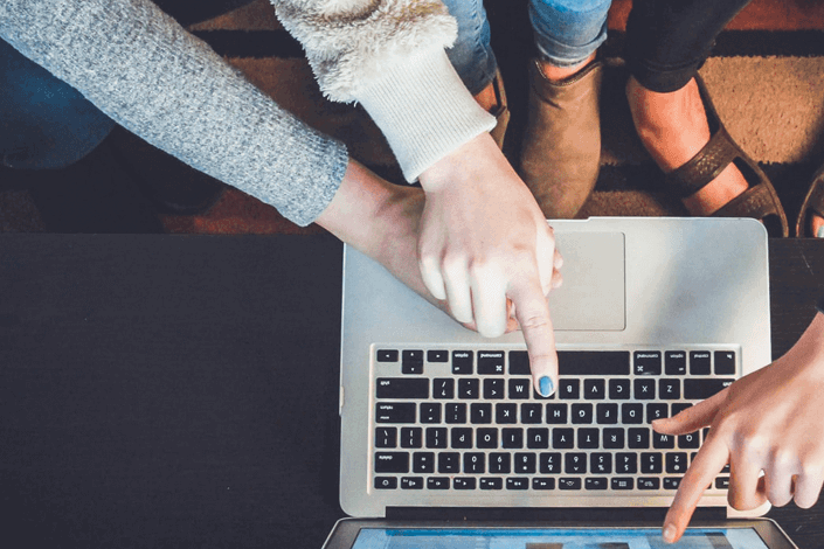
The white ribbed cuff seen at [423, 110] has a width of 7.2cm.
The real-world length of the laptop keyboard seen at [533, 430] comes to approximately 24.5cm.
